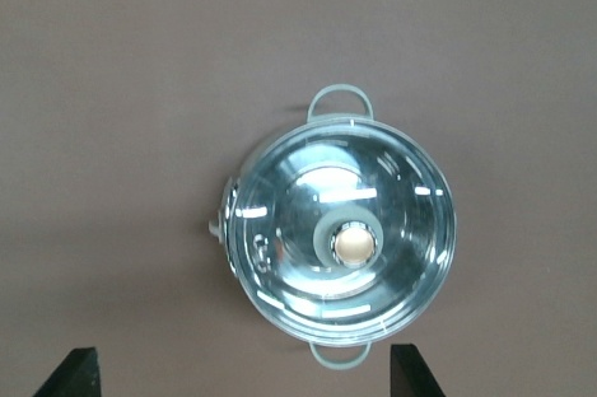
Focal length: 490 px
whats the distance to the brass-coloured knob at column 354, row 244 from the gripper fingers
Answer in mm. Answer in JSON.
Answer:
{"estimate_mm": 310}
